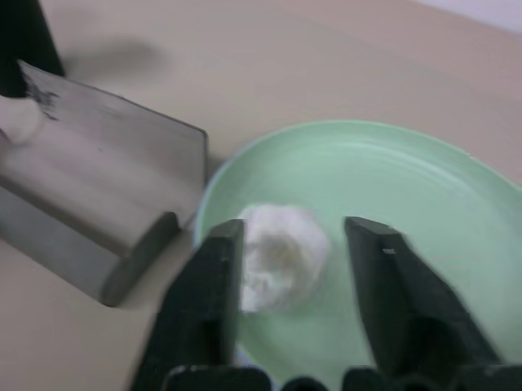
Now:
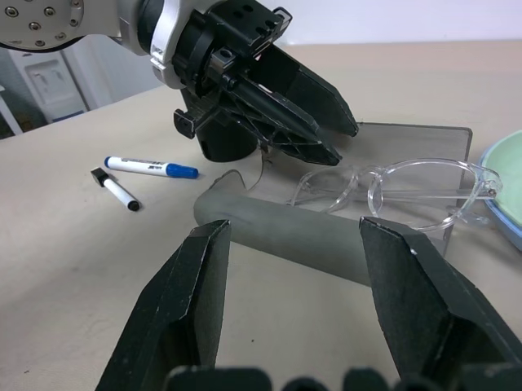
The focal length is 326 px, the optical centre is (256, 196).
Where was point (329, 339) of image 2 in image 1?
[19, 330]
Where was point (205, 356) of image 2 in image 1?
on the gripper
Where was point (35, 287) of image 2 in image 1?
out of view
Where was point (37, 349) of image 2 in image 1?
out of view
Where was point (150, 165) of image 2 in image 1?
out of view
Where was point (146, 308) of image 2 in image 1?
on the gripper
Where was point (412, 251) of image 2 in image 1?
on the gripper
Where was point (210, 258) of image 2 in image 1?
on the gripper
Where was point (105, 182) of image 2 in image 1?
out of view
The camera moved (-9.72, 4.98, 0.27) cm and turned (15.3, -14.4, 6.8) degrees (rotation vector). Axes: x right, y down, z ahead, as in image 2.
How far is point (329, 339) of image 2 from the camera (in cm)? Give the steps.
In image 1: (19, 330)
Lens distortion: small
With the camera's turn undone = (19, 330) rotated by (-15.3, 14.4, -6.8) degrees = (122, 443)
Shift in x = 122 - 329 = -207 px
Pixels from centre = 122 - 256 = -134 px
Depth = (focal length * move right - pixels from centre * move ahead) / shift = (326 * (-9.72) - (-134) * 0.27) / (-207) = (-3168.72 - (-36.18)) / (-207) = -3132.54 / (-207) = 15.1 cm
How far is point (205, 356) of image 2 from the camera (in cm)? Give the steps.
In image 1: it moves with the camera, so can't triangulate
Depth by eye ~ 7.0 cm
